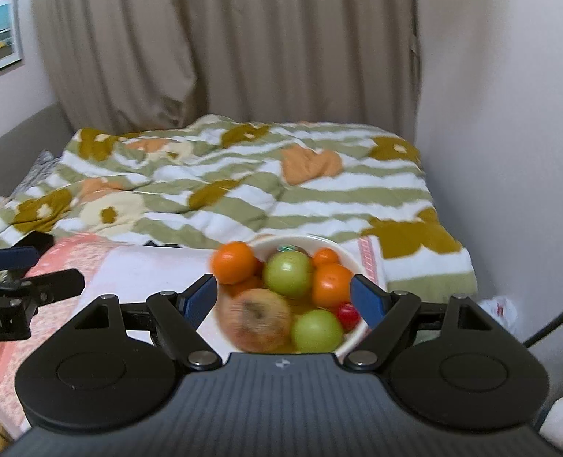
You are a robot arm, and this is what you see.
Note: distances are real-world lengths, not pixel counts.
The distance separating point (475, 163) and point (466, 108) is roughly 18.7 centimetres.
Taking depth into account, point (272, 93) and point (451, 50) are 90.8 centimetres apart.
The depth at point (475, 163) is 68.3 centimetres.
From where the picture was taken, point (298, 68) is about 116.9 centimetres away.
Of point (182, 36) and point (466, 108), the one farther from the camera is point (182, 36).
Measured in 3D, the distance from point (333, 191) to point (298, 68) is 74.7 centimetres.
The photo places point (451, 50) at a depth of 66.6 centimetres.
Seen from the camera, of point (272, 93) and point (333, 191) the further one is point (272, 93).
